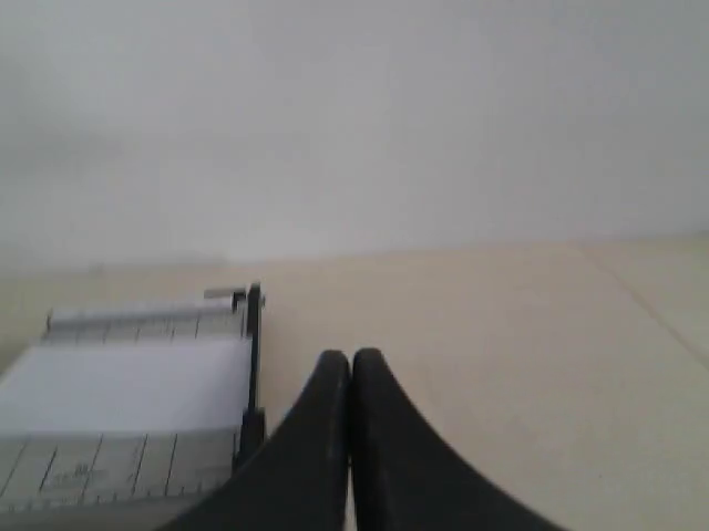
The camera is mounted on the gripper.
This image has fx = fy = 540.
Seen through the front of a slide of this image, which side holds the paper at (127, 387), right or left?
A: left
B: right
A
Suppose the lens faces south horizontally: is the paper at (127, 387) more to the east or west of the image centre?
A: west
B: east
B
